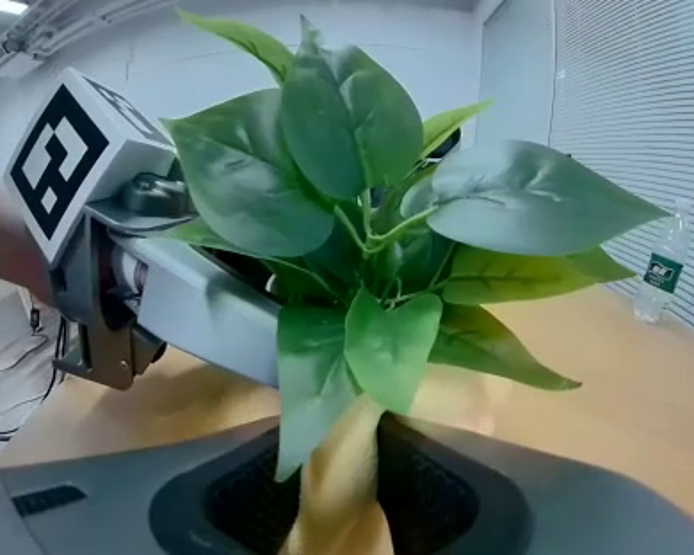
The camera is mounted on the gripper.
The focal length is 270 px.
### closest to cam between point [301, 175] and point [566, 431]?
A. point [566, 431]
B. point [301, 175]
B

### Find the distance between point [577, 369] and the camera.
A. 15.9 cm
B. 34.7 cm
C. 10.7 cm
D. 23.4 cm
D

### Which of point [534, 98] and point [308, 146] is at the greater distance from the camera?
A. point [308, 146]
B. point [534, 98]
B

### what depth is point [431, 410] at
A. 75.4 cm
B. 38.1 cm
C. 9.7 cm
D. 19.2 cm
D

